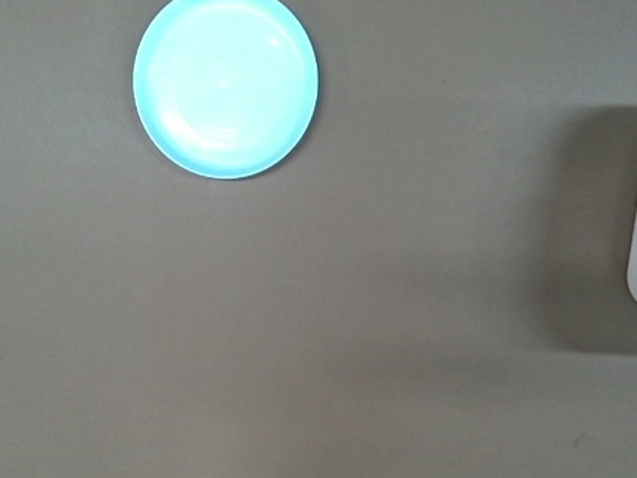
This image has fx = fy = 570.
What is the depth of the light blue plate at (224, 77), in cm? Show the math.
Actual span ≈ 18.5 cm
Edge pixels: (133, 81), (317, 81)
Span in pixels = 317 − 133 = 184 px
Depth = focal length × actual span / span in pixels = 570 × 18.5 / 184 = 57.3 cm
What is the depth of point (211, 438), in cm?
66.2
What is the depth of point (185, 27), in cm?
56.6
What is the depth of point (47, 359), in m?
0.651
